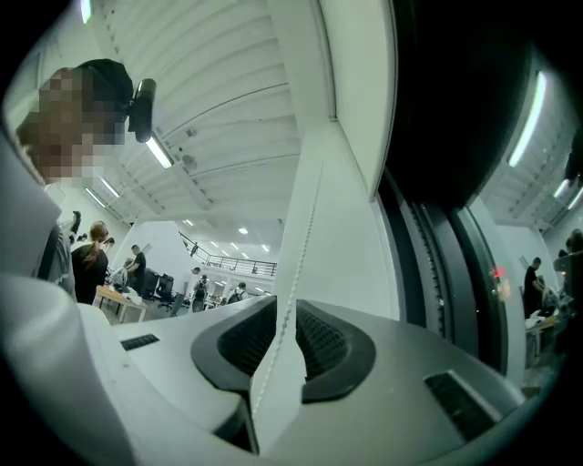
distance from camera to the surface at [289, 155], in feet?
The distance between the lens and the surface at [289, 155] is 4.6 feet.
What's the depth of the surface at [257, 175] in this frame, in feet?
The distance from the camera to the surface at [257, 175] is 5.5 feet.
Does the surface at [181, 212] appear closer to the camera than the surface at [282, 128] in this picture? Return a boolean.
False
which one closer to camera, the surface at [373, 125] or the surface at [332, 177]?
In the depth comparison of the surface at [373, 125] and the surface at [332, 177], the closer one is the surface at [373, 125].
